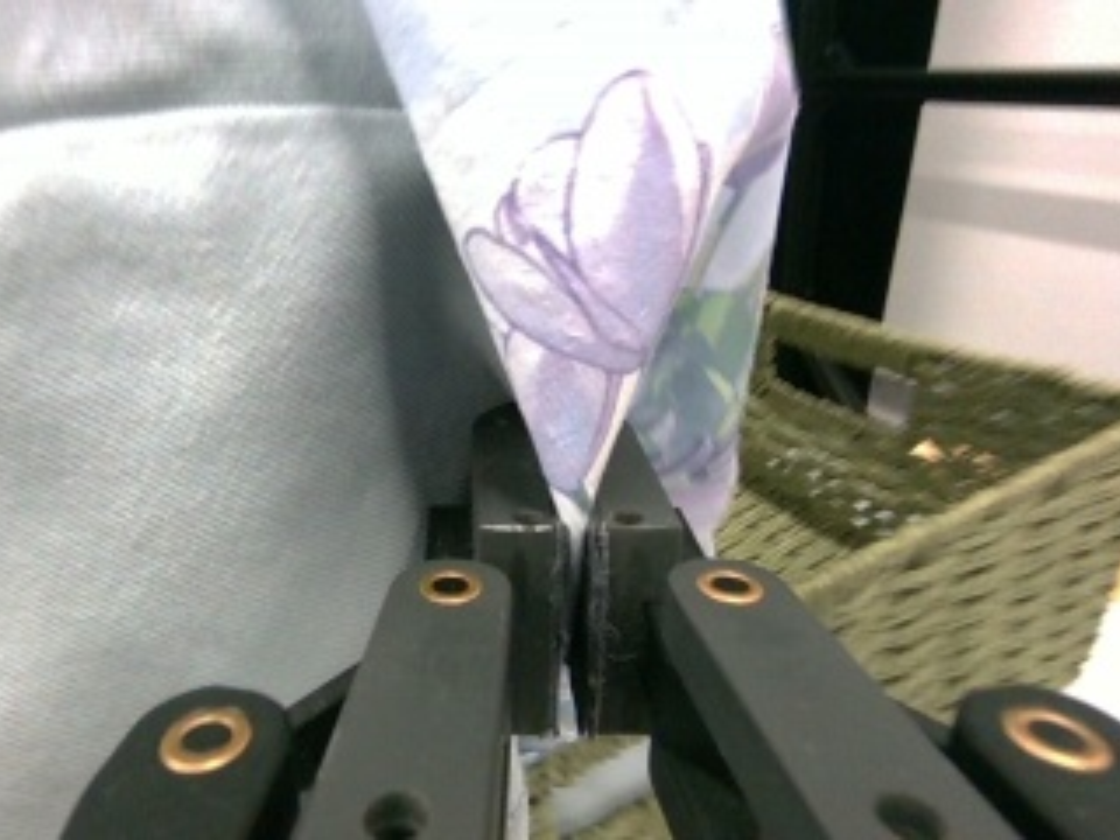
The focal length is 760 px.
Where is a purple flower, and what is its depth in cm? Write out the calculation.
Pixel: (579, 260)
Edges: (493, 226), (665, 312)
Size in the image = √((665 - 493)² + (312 - 226)²) = 192 px
True size ≈ 2.1 cm
Distance = focal length · true size / size in the image = 760 · 2.1 / 192 = 8.3 cm
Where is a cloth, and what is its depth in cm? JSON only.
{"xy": [124, 369], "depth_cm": 11.5}
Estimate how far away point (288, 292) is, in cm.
12.2
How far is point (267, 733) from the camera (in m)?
0.06
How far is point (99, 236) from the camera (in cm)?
11.0
